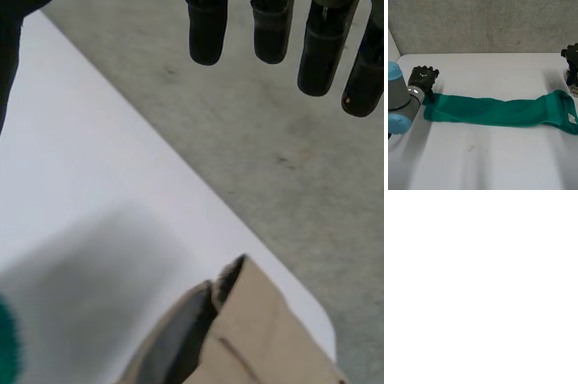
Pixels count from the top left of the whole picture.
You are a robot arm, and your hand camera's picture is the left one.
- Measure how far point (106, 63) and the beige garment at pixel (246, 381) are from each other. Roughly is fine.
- 510 millimetres
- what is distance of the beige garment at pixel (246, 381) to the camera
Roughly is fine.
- 218 millimetres
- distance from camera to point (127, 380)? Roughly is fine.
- 230 millimetres
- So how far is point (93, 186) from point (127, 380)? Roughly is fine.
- 213 millimetres
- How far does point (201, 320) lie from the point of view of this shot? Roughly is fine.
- 322 millimetres
